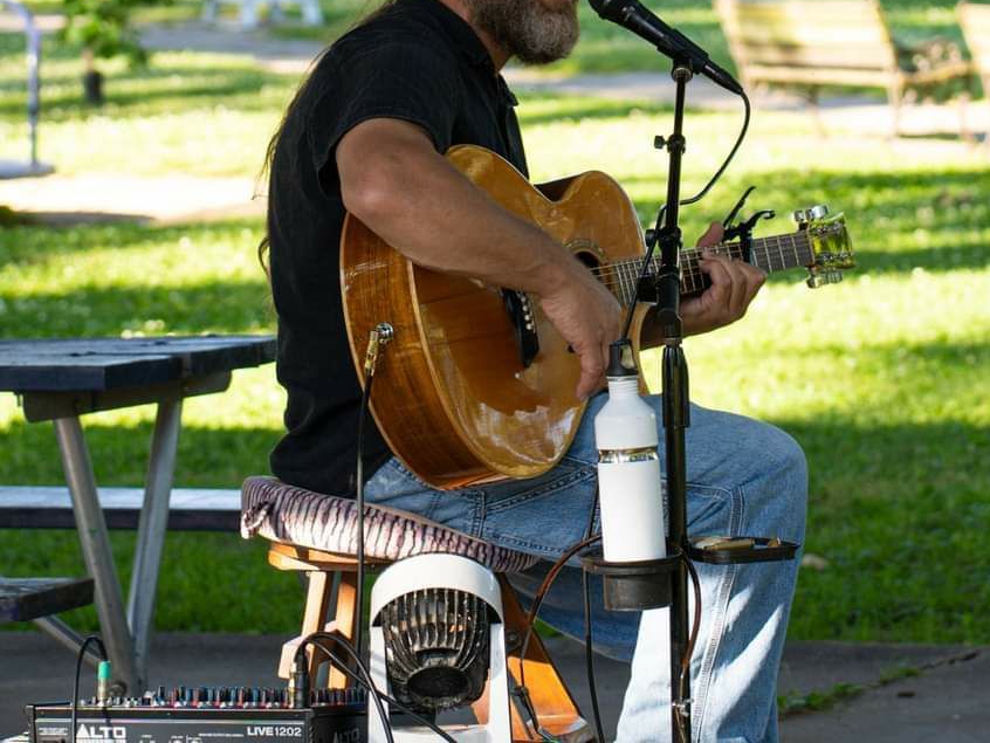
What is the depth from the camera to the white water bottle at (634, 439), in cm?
559.9
